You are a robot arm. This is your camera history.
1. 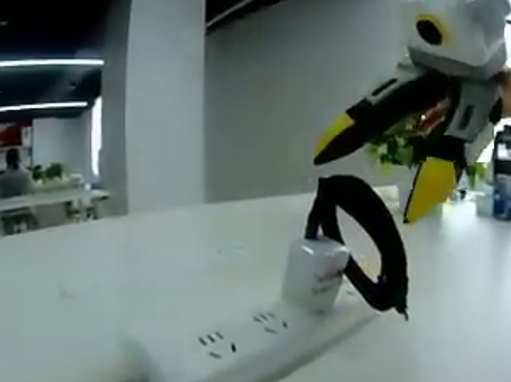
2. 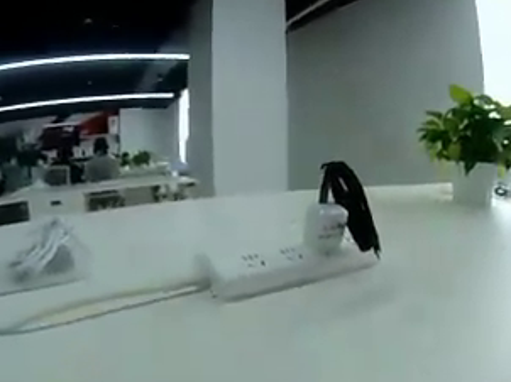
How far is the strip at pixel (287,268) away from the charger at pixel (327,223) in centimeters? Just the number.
6.9
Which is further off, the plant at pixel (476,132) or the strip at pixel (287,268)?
plant
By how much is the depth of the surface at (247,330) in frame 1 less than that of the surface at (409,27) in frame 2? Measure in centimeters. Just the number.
240.6
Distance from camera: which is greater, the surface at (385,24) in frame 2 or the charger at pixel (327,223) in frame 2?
surface at (385,24) in frame 2
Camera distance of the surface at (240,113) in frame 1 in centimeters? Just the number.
363.3
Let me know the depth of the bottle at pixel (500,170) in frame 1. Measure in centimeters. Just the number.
74.3
